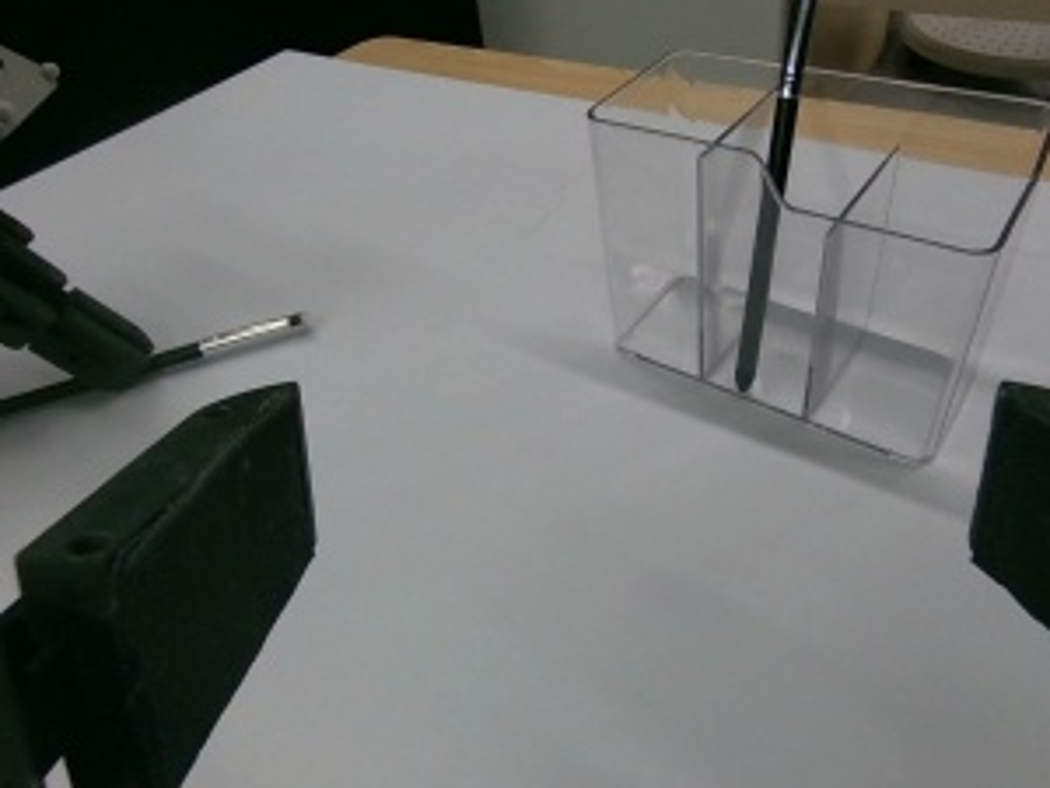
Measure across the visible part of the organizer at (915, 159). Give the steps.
True span ≈ 12.5 cm
Opposite edges: (595, 152), (995, 289)
Apparent span = sqrt((995 - 595)^2 + (289 - 152)^2) = 423 px
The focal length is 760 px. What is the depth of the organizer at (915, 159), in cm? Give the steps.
Distance = focal length * true span / apparent span = 760 * 12.5 / 423 = 22.5 cm
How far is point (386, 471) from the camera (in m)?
0.28
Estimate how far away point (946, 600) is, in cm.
21.4
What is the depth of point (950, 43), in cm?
164.4
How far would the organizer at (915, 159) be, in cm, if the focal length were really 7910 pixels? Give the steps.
Distance = focal length * true span / apparent span = 7910 * 12.5 / 423 = 233.7 cm
